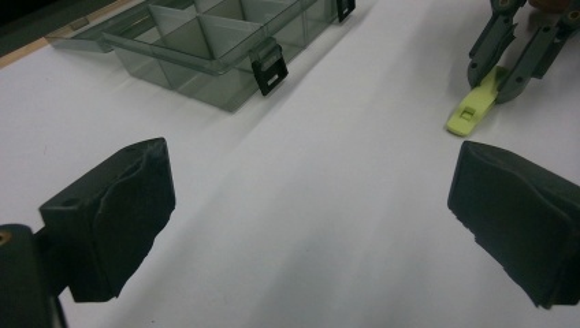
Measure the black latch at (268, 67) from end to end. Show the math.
True span ≈ 3.2 cm
Edges: (262, 42), (274, 87)
Span in pixels = √((274 − 262)² + (87 − 42)²) = 47 px
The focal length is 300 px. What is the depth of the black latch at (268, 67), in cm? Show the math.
Depth = focal length × true span ÷ span in pixels = 300 × 3.2 ÷ 47 = 20.4 cm
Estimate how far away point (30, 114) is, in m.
0.24
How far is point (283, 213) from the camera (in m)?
0.15
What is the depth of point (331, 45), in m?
0.25
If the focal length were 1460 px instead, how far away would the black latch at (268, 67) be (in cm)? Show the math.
Depth = focal length × true span ÷ span in pixels = 1460 × 3.2 ÷ 47 = 99.4 cm
